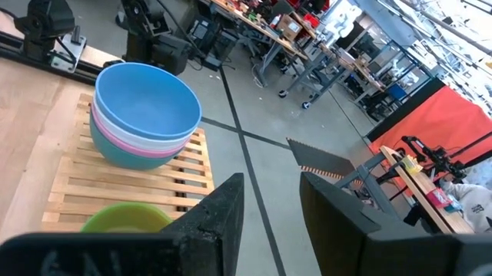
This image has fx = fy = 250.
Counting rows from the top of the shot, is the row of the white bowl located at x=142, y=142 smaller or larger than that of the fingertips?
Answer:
Smaller.
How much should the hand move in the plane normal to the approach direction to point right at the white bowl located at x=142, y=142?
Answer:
Left: 14.8 cm / down: 6.2 cm.
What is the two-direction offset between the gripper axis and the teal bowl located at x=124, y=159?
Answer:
Left: 18.4 cm / down: 9.2 cm.
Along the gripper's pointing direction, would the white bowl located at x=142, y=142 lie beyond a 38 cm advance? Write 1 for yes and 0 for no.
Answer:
0
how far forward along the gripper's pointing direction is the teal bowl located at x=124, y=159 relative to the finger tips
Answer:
About 21.8 cm.
